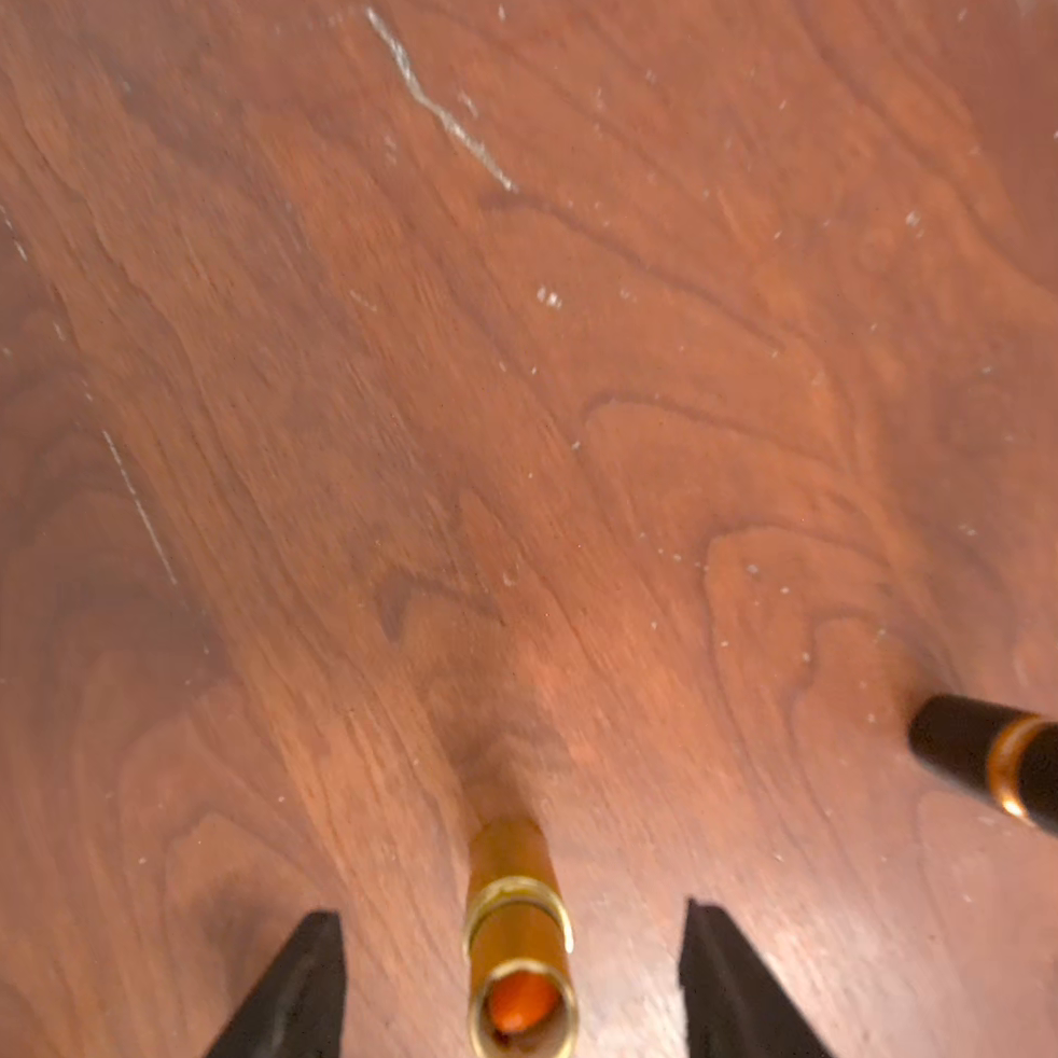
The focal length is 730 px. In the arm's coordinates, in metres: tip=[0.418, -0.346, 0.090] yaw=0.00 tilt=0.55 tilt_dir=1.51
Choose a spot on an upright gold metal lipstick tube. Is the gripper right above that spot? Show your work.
Upright gold metal lipstick tube: pixel (517, 959)
Going straight down, the gripper lands at: (510, 785)
Offset right in the image ≈ 0.000 m
Offset up in the image ≈ -0.011 m
Image right, in the arm's axes = (cos(yaw), sin(yaw)) = (cos(0.00), sin(0.00)) = (1.000, 0.000)
Image up, in the arm's axes = (-sin(yaw), cos(yaw)) = (0.000, 1.000)
Move = offset right × image right + offset up × image up = 0.000 × (1.000, 0.000) + (-0.011) × (0.000, 1.000) = (0.000, -0.011) m
New position = tip + move = (0.418, -0.346) + (0.000, -0.011) = (0.418, -0.357) m
Distance to move = √(0.000² + (-0.011)²) = 0.011 m
Lined up (within 0.02 m)? 0.011 < 0.02, so yes
